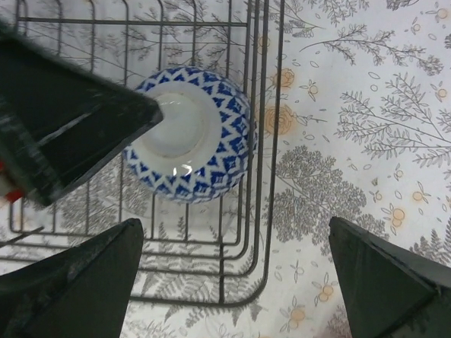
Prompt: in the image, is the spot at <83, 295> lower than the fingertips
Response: yes

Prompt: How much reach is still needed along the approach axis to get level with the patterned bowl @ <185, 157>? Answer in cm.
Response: 8.2

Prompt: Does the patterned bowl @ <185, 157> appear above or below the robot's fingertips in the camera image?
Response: above

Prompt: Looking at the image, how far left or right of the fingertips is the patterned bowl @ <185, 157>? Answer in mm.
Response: 36 left

